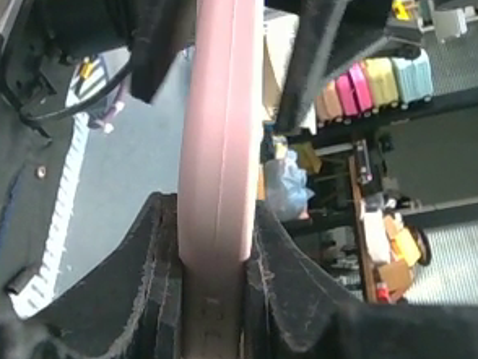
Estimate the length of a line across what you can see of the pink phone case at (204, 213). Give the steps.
Physical size ≈ 1.2 cm
Opposite edges: (177, 211), (253, 218)
Size in the image = sqrt((253 - 177)^2 + (218 - 211)^2) = 76 px
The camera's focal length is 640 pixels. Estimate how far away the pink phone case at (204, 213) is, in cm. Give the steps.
Depth = focal length * physical size / size in the image = 640 * 1.2 / 76 = 10.1 cm
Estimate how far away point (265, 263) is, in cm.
9.6
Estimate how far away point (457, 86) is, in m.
4.606
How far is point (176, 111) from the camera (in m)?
0.805
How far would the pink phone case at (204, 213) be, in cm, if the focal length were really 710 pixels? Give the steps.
Depth = focal length * physical size / size in the image = 710 * 1.2 / 76 = 11.2 cm
